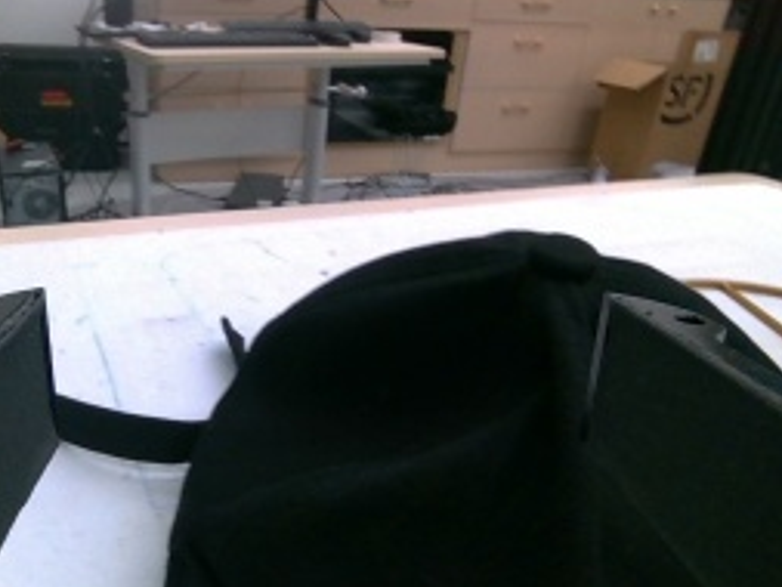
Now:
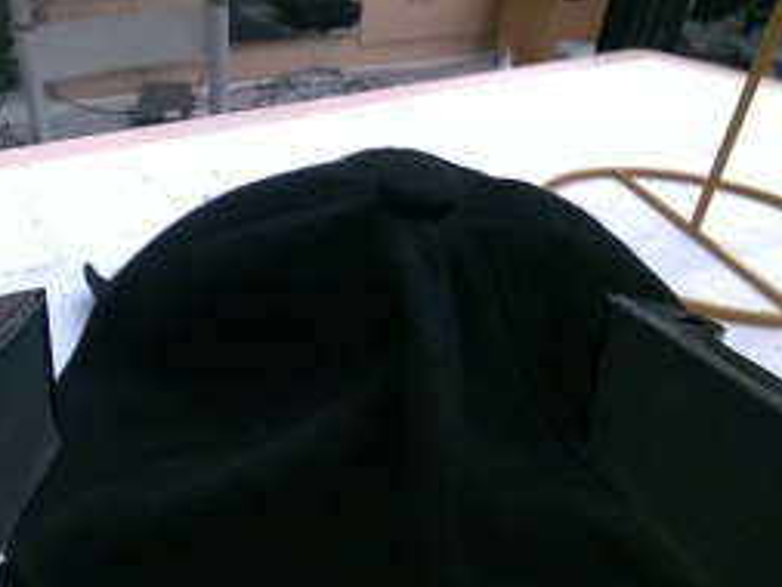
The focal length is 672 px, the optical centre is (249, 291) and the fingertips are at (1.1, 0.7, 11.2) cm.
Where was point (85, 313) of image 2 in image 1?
[225, 360]
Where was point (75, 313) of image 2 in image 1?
[214, 361]
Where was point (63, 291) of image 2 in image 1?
[198, 341]
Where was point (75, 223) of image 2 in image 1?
[207, 284]
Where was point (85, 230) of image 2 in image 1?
[216, 290]
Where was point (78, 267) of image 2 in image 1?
[215, 320]
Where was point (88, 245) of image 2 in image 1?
[219, 303]
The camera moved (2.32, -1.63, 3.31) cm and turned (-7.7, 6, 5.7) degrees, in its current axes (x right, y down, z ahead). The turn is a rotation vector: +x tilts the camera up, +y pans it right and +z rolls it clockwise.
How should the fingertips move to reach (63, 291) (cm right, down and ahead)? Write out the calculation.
Match in image 1: (198, 341)
Lens distortion: small
Corrected for the turn = (198, 341) rotated by (7.7, -6, -5.7) degrees = (127, 259)
Shift in x = 127 - 63 = 64 px
Pixels from centre = 127 - 249 = -122 px
Depth = (focal length · move right - pixels from centre · move ahead) / shift = (672 · 2.32 - (-122) · 3.31) / 64 = (1559.04 - (-403.82)) / 64 = 1962.86 / 64 = 30.7 cm
Right of the camera = (x - centre x) · depth / focal length = (63 - 249) · 30.7 / 672 = -8.5 cm
Down from the camera = (y - centre y) · depth / focal length = (291 - 291) · 30.7 / 672 = 0.0 cm
From the fingertips = (right, down, depth) - fingertips = (-8.5, 0.0, 30.7) - (1.1, 0.7, 11.2) = (-9.6, -0.7, 19.5) cm
Would closing now pinch that exact spot? no
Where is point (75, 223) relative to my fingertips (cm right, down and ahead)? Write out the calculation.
Match in image 1: (207, 284)
Lens distortion: small
Corrected for the turn = (207, 284) rotated by (7.7, -6, -5.7) degrees = (130, 200)
Shift in x = 130 - 75 = 55 px
Pixels from centre = 130 - 249 = -119 px
Depth = (focal length · move right - pixels from centre · move ahead) / shift = (672 · 2.32 - (-119) · 3.31) / 55 = (1559.04 - (-393.89)) / 55 = 1952.93 / 55 = 35.5 cm
Right of the camera = (x - centre x) · depth / focal length = (75 - 249) · 35.5 / 672 = -9.2 cm
Down from the camera = (y - centre y) · depth / focal length = (223 - 291) · 35.5 / 672 = -3.6 cm
From the fingertips = (right, down, depth) - fingertips = (-9.2, -3.6, 35.5) - (1.1, 0.7, 11.2) = (-10.3, -4.3, 24.3) cm
Would closing now pinch that exact spot? no
